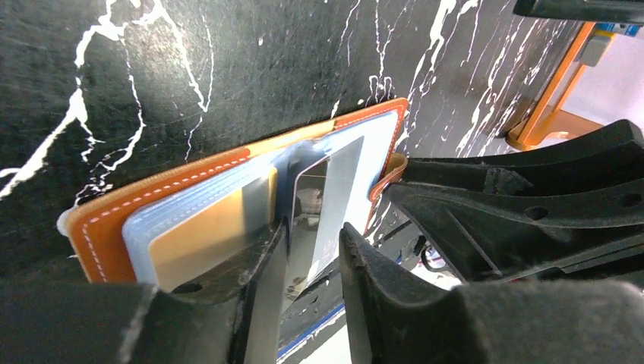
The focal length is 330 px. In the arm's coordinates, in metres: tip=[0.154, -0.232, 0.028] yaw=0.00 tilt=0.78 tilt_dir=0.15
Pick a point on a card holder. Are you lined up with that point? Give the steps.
Card holder: pixel (95, 223)
Where the gripper would land if lowered straight down: (308, 222)
Error right in the picture: about -0.068 m
Error up in the picture: about 0.051 m
Picture right, in the arm's axes = (cos(yaw), sin(yaw)) = (cos(0.00), sin(0.00)) = (1.000, 0.000)
Picture up, in the arm's axes = (-sin(yaw), cos(yaw)) = (0.000, 1.000)
Move = error right * picture right + error up * picture up = -0.068 * (1.000, 0.000) + 0.051 * (0.000, 1.000) = (-0.068, 0.051) m
New position = tip + move = (0.154, -0.232) + (-0.068, 0.051) = (0.086, -0.181) m
Length of the move = sqrt((-0.068)^2 + 0.051^2) = 0.085 m
Lined up (within 0.02 m)? 0.085 >= 0.02, so no
